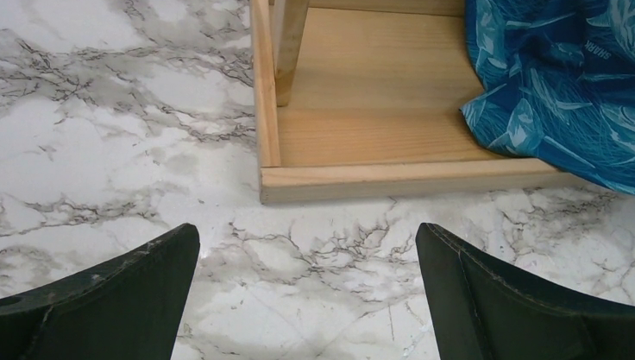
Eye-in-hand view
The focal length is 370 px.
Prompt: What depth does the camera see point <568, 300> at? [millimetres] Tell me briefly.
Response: 71 mm or so.

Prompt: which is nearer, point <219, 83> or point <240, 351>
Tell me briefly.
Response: point <240, 351>

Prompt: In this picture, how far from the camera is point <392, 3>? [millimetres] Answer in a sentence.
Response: The camera is 423 mm from point <392, 3>.

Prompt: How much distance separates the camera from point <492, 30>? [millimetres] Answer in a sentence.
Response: Point <492, 30> sits about 414 mm away.

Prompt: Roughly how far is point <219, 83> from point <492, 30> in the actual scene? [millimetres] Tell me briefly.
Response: Estimated: 306 mm.

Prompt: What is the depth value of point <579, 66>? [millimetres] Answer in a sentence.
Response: It's 370 mm away.

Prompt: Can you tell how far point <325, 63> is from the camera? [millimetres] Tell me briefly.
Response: Approximately 397 mm.

